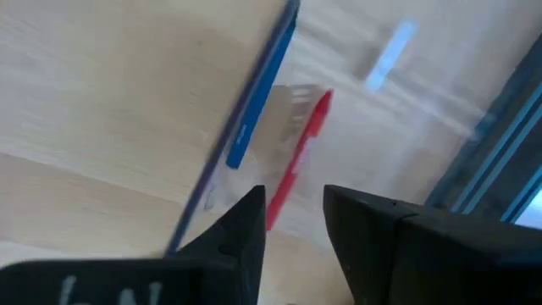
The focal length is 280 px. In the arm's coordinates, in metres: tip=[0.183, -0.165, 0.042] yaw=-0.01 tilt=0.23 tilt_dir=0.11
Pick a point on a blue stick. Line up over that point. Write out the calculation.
Blue stick: at (253, 110)
Going straight down, the gripper lands at: (266, 151)
Error right in the picture ~ -0.007 m
Error up in the picture ~ 0.025 m
Picture right, in the arm's axes = (cos(yaw), sin(yaw)) = (cos(-0.01), sin(-0.01)) = (1.000, -0.010)
Picture up, in the arm's axes = (-sin(yaw), cos(yaw)) = (0.010, 1.000)
Move = error right * picture right + error up * picture up = -0.007 * (1.000, -0.010) + 0.025 * (0.010, 1.000) = (-0.007, 0.025) m
Target = tip + move = (0.183, -0.165) + (-0.007, 0.025) = (0.176, -0.140) m
Length of the move = sqrt((-0.007)**2 + 0.025**2) = 0.026 m
Already lined up (within 0.02 m)? 0.026 >= 0.02, so no
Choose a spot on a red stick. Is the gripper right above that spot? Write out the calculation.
Red stick: at (298, 161)
Going straight down, the gripper lands at: (266, 151)
Error right in the picture ~ 0.020 m
Error up in the picture ~ -0.008 m
Picture right, in the arm's axes = (cos(yaw), sin(yaw)) = (cos(-0.01), sin(-0.01)) = (1.000, -0.010)
Picture up, in the arm's axes = (-sin(yaw), cos(yaw)) = (0.010, 1.000)
Move = error right * picture right + error up * picture up = 0.020 * (1.000, -0.010) + (-0.008) * (0.010, 1.000) = (0.020, -0.008) m
Target = tip + move = (0.183, -0.165) + (0.020, -0.008) = (0.203, -0.173) m
Length of the move = sqrt(0.020**2 + (-0.008)**2) = 0.022 m
Lined up (within 0.02 m)? 0.022 >= 0.02, so no
